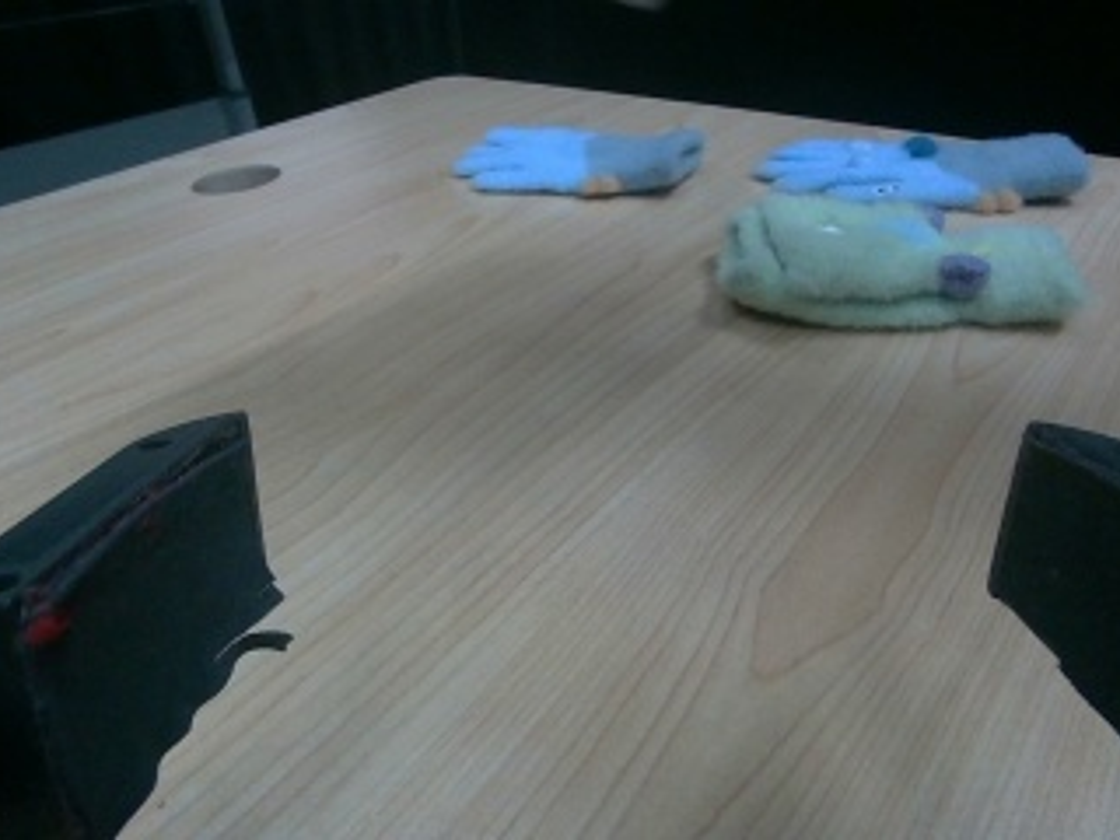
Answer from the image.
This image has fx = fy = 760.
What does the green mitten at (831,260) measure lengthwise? About 11.5 centimetres.
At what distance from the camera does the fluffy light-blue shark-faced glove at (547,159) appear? About 39.5 centimetres.
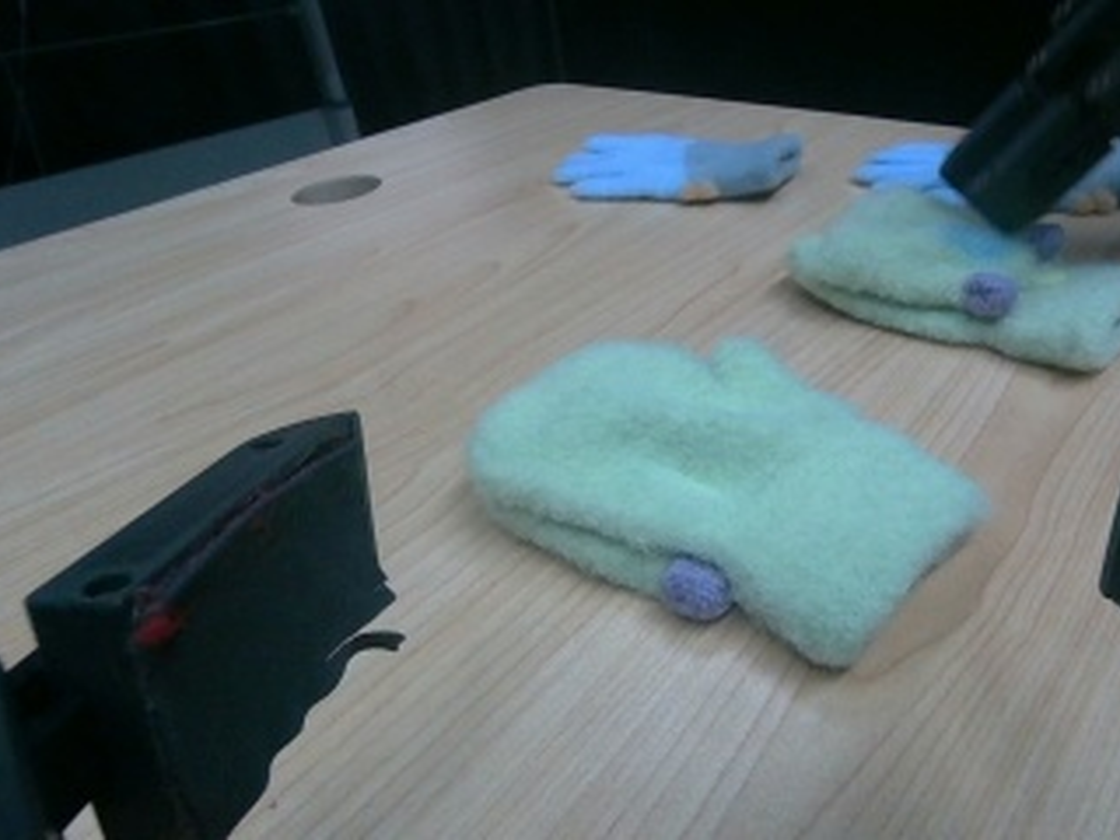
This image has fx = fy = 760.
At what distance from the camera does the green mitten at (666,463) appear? About 18.0 centimetres.
